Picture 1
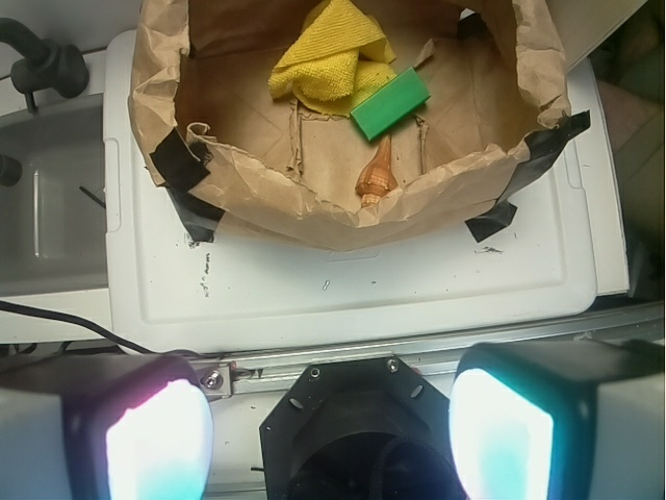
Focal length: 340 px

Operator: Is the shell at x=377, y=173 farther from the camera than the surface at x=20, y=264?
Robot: No.
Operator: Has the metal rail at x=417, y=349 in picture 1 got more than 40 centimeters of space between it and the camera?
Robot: No.
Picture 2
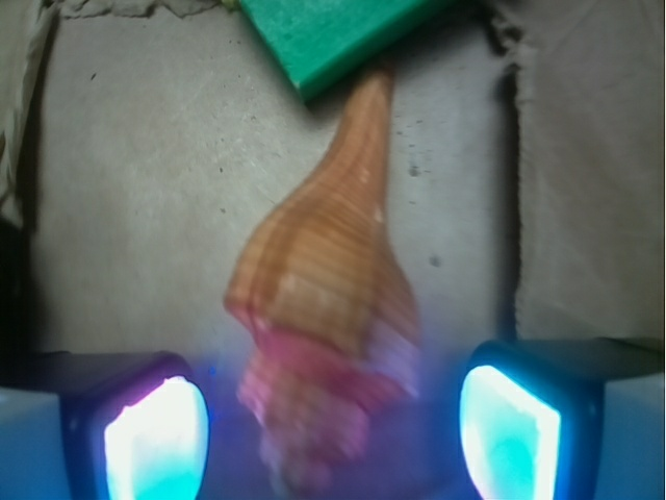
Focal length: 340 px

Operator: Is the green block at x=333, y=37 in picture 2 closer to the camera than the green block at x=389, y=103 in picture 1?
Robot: Yes.
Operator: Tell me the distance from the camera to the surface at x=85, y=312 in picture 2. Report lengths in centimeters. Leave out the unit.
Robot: 6.8
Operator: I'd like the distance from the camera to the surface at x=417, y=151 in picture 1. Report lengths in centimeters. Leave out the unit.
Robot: 28.9
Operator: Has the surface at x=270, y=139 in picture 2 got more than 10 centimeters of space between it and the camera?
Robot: No.
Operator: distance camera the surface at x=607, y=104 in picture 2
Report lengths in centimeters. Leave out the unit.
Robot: 7.2
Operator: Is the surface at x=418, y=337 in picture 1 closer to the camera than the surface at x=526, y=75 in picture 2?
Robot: No.
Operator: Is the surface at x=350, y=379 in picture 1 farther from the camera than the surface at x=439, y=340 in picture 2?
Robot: Yes.
